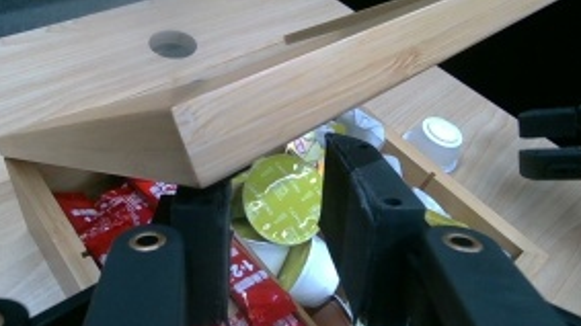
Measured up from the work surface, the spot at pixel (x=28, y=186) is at 7.2 cm.
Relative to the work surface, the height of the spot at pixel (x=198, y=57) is 0.0 cm.
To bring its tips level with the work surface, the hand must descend 19.3 cm.
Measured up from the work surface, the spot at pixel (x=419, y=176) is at 6.9 cm.
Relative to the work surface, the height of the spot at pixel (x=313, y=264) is 5.5 cm.
